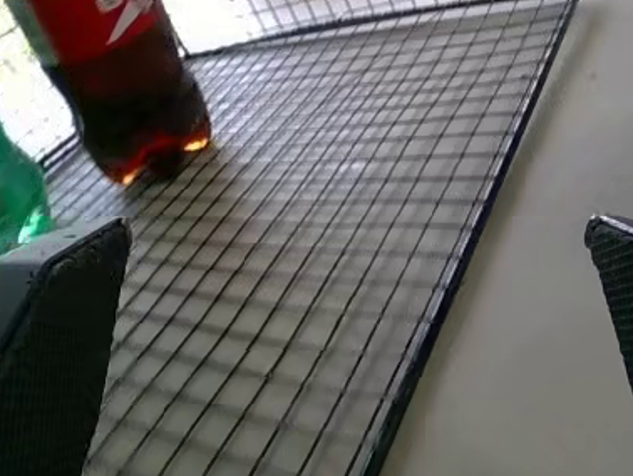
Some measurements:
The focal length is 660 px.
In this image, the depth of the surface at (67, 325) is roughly 0.075m.
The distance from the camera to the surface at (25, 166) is 0.263m.
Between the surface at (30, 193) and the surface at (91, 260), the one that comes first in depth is the surface at (91, 260).
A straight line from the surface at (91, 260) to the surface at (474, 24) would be 0.255m long.
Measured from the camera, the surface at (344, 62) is 0.314m away.
